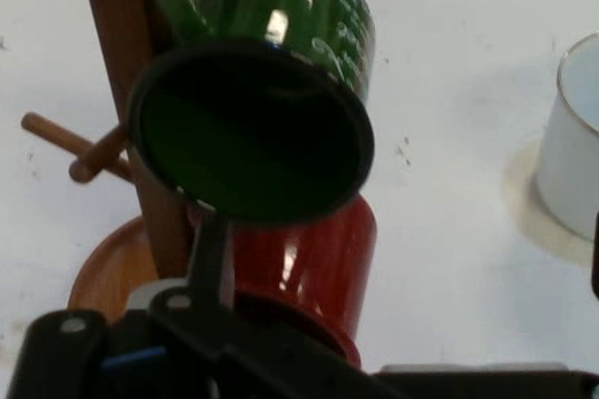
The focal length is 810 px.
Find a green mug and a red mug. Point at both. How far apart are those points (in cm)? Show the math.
Green mug: at (273, 96), depth: about 36.1 cm
Red mug: at (300, 264), depth: about 37.3 cm
Gap in the image plane: about 7.8 cm
Depth gap = 37.3 - 36.1 = 1.2 cm
Straight-line distance = sqrt(gap in the image plane^2 + depth gap^2) = sqrt(7.8^2 + 1.2^2) = 7.9 cm
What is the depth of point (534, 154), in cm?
57.0
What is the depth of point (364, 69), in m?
0.30
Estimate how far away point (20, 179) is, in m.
0.58
